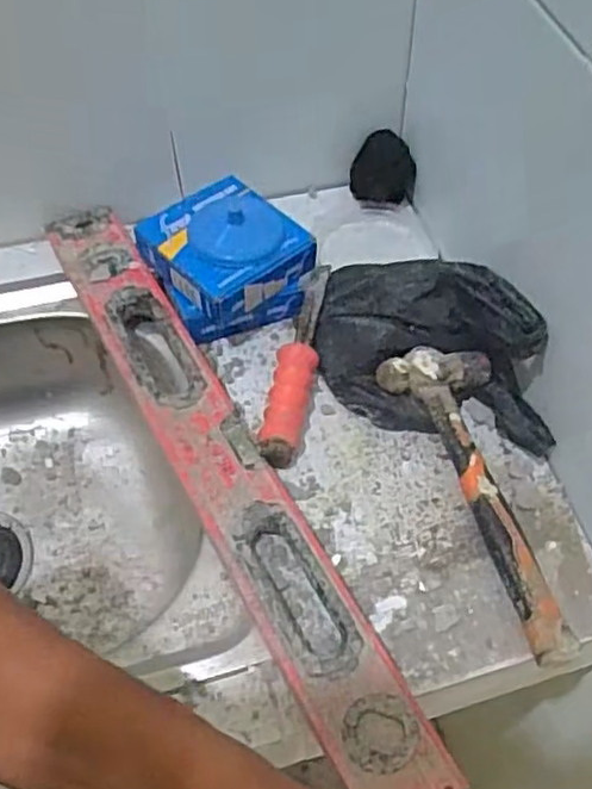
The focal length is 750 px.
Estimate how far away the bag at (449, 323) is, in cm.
60.7
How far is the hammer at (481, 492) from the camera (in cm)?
54.9
